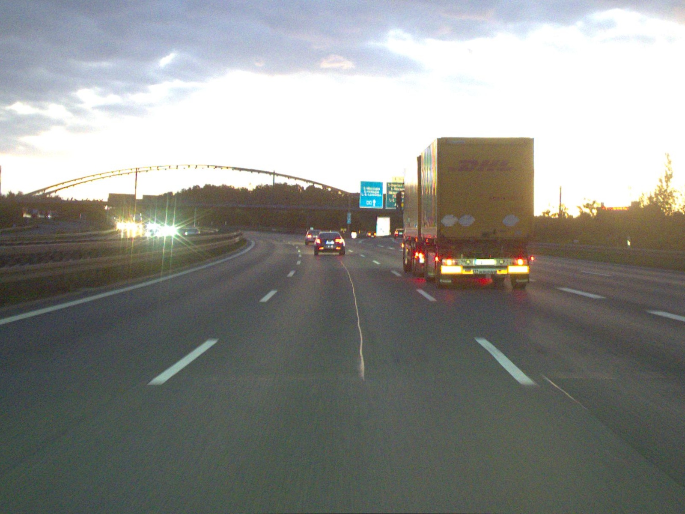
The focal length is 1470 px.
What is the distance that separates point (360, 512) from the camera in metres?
7.96

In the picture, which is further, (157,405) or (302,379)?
(302,379)

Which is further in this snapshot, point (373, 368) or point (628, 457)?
point (373, 368)

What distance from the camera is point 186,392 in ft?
45.6

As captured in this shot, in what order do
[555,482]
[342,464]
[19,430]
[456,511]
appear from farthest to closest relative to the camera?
[19,430] > [342,464] > [555,482] > [456,511]

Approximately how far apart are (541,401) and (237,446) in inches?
142

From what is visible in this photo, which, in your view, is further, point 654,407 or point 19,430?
point 654,407

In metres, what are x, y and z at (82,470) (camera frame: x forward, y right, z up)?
(9.45, -1.66, -1.36)

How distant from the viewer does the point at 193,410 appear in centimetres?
1258

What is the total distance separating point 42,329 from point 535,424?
43.0 feet

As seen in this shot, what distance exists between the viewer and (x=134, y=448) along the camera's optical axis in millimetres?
10301

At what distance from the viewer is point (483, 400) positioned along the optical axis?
514 inches

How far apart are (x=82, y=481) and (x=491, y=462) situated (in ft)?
8.74

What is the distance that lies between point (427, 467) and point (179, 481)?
1592 millimetres

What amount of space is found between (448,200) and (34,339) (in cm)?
1949

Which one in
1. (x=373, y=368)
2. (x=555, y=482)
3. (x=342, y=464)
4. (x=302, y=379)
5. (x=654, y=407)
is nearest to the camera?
(x=555, y=482)

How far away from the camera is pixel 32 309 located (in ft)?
91.3

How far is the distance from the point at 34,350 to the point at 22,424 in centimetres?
727

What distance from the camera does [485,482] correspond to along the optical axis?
350 inches

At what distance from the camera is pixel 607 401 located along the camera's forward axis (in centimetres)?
1301

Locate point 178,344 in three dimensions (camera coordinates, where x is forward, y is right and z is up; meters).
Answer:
(19.94, -2.23, -1.17)

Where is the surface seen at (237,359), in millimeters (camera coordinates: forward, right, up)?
(17512, -1248, -1211)

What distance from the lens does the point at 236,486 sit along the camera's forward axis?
8.88m
